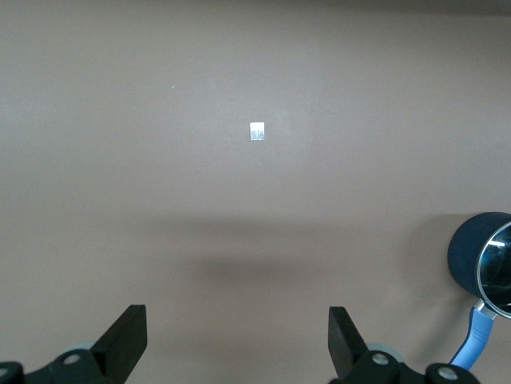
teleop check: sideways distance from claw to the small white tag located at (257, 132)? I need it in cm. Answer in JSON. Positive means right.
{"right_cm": 0.9}

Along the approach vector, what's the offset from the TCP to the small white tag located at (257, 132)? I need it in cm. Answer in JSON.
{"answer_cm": 38.4}

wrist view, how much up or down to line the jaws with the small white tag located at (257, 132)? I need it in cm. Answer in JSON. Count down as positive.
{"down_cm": -13.8}

